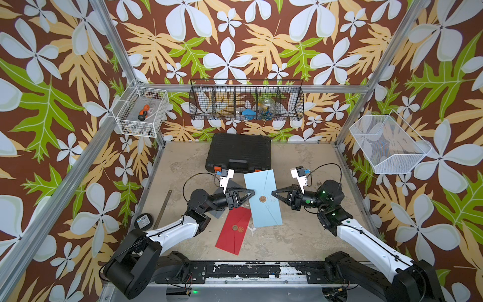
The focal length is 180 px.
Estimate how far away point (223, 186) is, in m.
0.681
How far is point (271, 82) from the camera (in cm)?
94.5
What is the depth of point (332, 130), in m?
1.197
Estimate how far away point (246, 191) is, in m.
0.664
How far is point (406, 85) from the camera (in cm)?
75.0
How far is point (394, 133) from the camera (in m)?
0.805
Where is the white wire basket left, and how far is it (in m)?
(156, 99), 0.963 m
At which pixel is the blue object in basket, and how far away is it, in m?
(249, 113), 0.961 m
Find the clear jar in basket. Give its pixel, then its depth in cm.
(267, 112), 97.5 cm
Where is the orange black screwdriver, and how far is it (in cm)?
(142, 113), 81.1 cm
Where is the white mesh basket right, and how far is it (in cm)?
(391, 146), 82.7 cm
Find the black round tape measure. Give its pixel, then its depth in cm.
(143, 222), 87.5 cm
